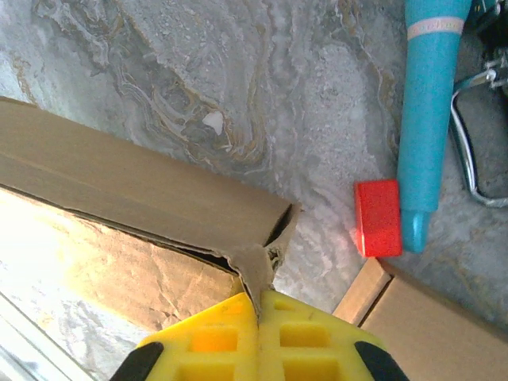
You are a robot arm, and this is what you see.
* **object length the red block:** 60 mm.
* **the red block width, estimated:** 33 mm.
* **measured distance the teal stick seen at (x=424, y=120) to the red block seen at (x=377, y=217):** 81 mm.
